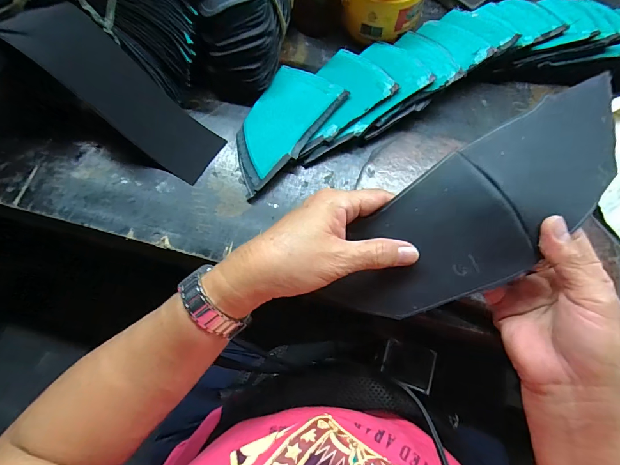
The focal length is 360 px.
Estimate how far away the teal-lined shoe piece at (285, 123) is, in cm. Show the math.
Endpoints: (343, 88), (248, 198)
True size ≈ 16.2 cm
Size in pixels = √((343 - 248)² + (198 - 88)²) = 145 px
Distance = focal length × true size / size in pixels = 360 × 16.2 / 145 = 40.2 cm
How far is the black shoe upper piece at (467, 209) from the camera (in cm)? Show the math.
Endpoints: (321, 296), (614, 122)
True size ≈ 24.9 cm
Size in pixels = √((614 - 321)² + (296 - 122)²) = 341 px
Distance = focal length × true size / size in pixels = 360 × 24.9 / 341 = 26.3 cm
